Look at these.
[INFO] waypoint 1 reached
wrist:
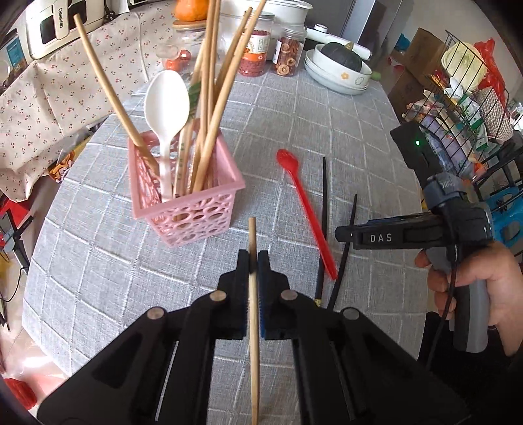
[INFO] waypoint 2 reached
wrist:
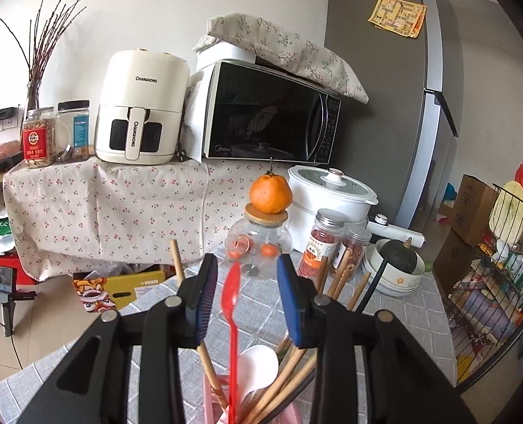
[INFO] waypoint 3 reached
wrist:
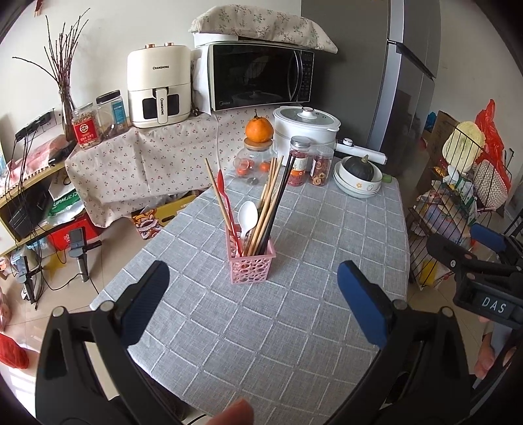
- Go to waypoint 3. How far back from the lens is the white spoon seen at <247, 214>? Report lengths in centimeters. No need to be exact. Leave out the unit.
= 34
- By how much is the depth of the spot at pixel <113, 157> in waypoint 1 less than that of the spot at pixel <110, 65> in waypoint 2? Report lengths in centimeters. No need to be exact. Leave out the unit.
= 10
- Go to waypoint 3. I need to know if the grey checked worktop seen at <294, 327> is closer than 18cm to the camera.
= no
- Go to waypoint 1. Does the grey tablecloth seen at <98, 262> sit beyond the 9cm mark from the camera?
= yes
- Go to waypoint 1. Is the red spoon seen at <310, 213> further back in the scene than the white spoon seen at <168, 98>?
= yes
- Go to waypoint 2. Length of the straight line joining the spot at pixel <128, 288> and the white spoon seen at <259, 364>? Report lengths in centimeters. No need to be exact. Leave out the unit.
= 50
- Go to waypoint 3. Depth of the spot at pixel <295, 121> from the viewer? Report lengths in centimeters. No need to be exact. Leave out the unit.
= 57
